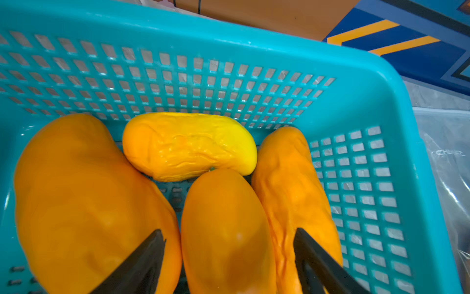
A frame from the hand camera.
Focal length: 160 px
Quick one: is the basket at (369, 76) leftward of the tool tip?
No.
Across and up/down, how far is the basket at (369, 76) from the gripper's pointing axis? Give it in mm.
The in-plane displacement from the gripper axis to the basket at (369, 76) amounts to 107 mm to the right and 74 mm up.
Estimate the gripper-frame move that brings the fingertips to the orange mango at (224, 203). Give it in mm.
Go 4 mm to the left, 7 mm up and 17 mm forward.
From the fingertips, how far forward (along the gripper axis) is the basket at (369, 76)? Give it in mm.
Looks like 73 mm.
